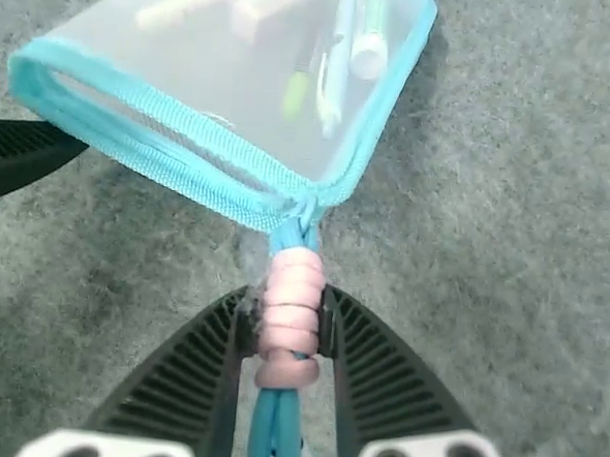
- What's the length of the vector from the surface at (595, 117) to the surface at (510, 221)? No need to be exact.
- ~0.09 meters
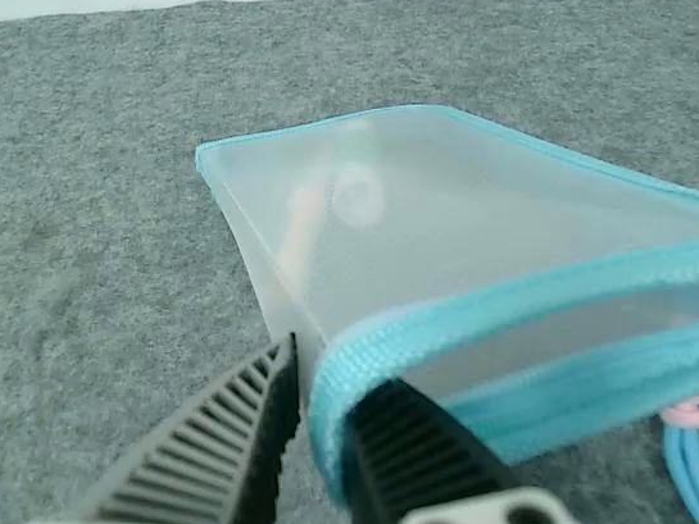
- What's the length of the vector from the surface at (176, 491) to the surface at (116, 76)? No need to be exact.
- ~0.28 meters
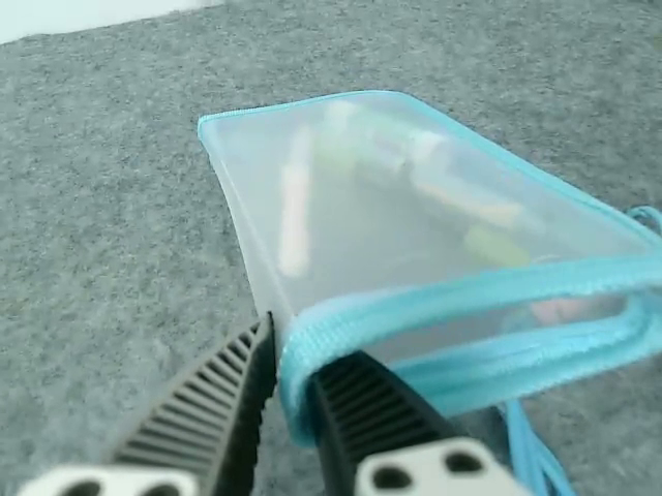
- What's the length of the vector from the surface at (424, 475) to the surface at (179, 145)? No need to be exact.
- ~0.24 meters
